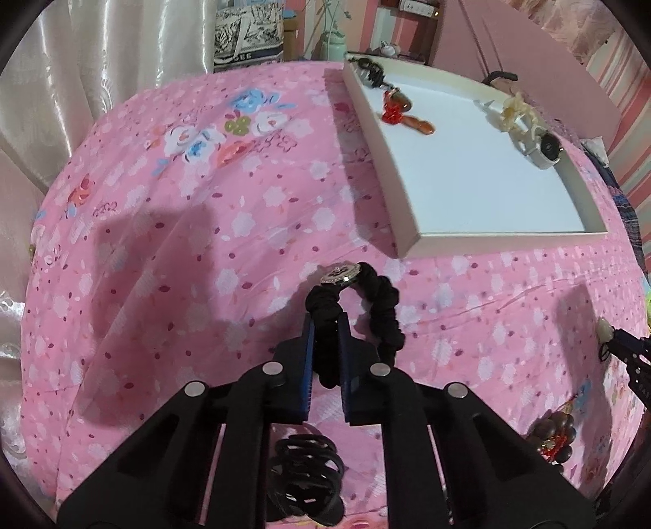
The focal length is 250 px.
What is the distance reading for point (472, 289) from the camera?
15.5cm

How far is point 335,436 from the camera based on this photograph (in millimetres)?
113

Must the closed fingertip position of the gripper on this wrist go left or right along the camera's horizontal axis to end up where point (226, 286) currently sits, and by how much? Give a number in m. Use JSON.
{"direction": "left", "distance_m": 0.058}

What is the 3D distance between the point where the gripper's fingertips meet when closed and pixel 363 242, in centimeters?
6.0

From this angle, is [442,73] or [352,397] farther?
[442,73]

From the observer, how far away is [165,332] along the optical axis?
12.1 centimetres

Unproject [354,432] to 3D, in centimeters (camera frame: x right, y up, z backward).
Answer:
(1.6, -9.6, -11.5)

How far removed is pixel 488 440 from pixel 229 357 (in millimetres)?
125

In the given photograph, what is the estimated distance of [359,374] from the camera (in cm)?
7.5

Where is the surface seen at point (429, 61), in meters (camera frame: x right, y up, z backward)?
(0.443, 0.847, -0.750)

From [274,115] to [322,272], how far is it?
0.150 metres

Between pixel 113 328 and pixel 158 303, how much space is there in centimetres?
3.4

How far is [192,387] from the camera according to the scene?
6.2 centimetres

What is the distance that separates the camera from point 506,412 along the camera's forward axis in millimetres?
119

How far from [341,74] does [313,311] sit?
283 mm

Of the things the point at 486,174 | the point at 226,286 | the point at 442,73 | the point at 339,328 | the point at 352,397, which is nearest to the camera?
the point at 352,397

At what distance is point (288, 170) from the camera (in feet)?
0.569

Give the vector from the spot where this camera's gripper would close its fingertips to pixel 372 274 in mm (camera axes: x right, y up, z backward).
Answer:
(27, 26, -11)

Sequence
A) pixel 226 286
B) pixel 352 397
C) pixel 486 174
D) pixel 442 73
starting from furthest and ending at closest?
pixel 442 73 → pixel 486 174 → pixel 226 286 → pixel 352 397

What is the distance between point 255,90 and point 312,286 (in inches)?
7.76

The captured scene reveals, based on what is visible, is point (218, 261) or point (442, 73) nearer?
point (218, 261)

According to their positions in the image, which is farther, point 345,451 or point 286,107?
point 286,107

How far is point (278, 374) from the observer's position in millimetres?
72

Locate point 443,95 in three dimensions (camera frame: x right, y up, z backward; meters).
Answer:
(0.157, 0.219, -0.253)

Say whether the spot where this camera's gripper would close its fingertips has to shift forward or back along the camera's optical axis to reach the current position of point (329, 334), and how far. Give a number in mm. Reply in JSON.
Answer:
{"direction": "back", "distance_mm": 21}

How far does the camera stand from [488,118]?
0.249m

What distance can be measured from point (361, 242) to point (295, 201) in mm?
52
